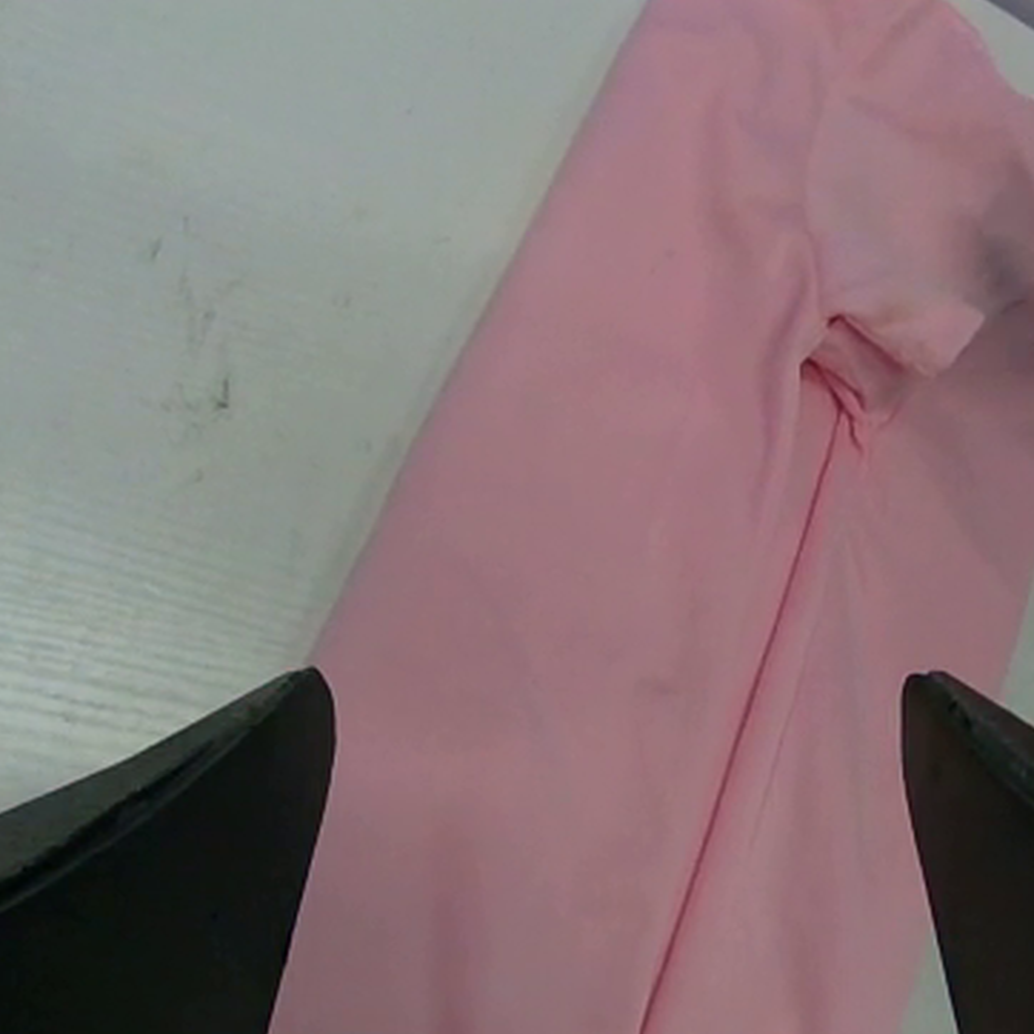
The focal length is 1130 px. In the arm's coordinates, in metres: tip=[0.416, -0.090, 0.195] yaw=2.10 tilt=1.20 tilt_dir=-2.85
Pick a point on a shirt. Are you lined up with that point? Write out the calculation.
Shirt: at (749, 581)
Where the gripper would land if it went straight down: (298, 756)
Error right in the picture ≈ 0.145 m
Error up in the picture ≈ 0.065 m
Picture right, in the arm's axes = (cos(yaw), sin(yaw)) = (cos(2.10), sin(2.10)) = (-0.505, 0.863)
Picture up, in the arm's axes = (-sin(yaw), cos(yaw)) = (-0.863, -0.505)
Move = error right × picture right + error up × picture up = 0.145 × (-0.505, 0.863) + 0.065 × (-0.863, -0.505) = (-0.129, 0.092) m
New position = tip + move = (0.416, -0.090) + (-0.129, 0.092) = (0.287, 0.002) m
Distance to move = √((-0.129)² + 0.092²) = 0.158 m
Lined up (within 0.02 m)? 0.158 ≥ 0.02, so no
